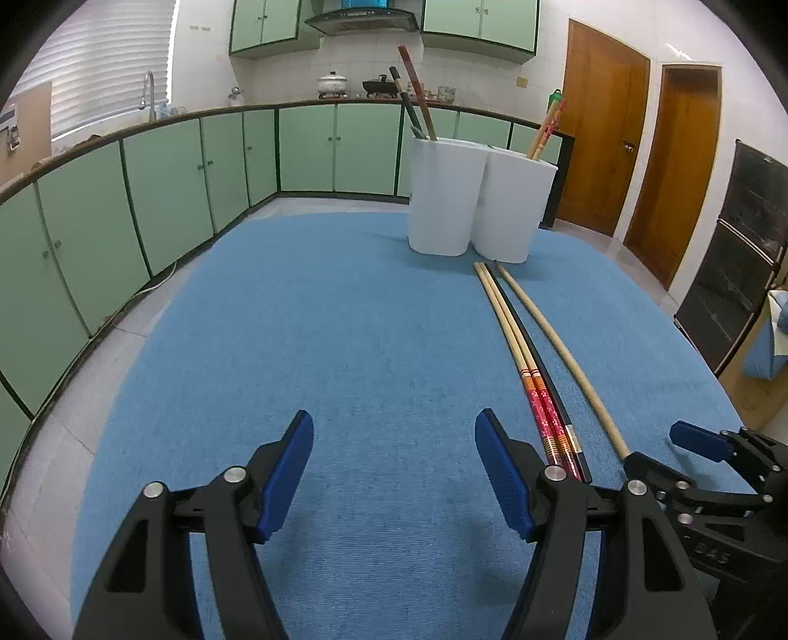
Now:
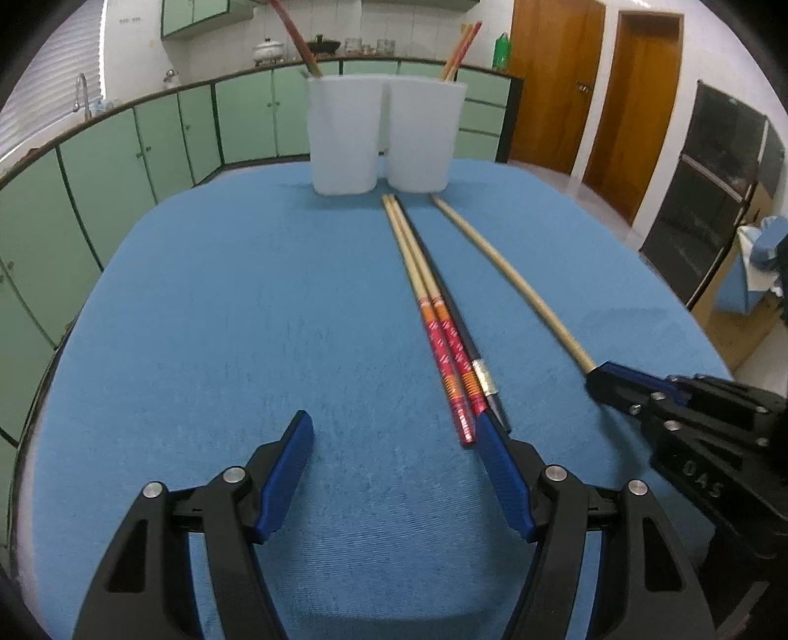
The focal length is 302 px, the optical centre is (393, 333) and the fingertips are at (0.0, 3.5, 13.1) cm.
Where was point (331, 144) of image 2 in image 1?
[434, 206]
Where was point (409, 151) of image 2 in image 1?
[499, 221]
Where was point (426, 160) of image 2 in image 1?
[512, 231]
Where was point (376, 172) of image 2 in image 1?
[469, 237]
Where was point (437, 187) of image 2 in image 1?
[519, 258]
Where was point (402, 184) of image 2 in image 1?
[488, 251]
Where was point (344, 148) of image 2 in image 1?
[445, 212]
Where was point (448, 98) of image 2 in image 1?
[540, 178]
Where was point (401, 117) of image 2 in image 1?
[497, 189]
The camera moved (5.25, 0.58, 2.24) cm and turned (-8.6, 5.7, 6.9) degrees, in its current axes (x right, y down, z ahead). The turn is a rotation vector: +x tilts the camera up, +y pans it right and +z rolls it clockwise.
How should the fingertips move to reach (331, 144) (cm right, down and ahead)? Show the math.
Match in image 1: (434, 206)
Lens distortion: too large to triangulate
Estimated depth ≈ 23.0 cm
Right of the camera ≈ -5.6 cm
Down from the camera ≈ -17.1 cm
From the fingertips = (right, down, depth) − fingertips = (-5.6, -17.1, 23.0) − (0.0, 3.5, 13.1) = (-5.6, -20.6, 9.9) cm
If I closed now, would that point be between the fingertips? no
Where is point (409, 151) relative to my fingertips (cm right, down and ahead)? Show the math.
Match in image 1: (499, 221)
Lens distortion: too large to triangulate
Estimated depth ≈ 25.0 cm
Right of the camera ≈ 1.5 cm
Down from the camera ≈ -17.4 cm
From the fingertips = (right, down, depth) − fingertips = (1.5, -17.4, 25.0) − (0.0, 3.5, 13.1) = (1.5, -20.9, 11.9) cm
If I closed now, would that point be between the fingertips? no
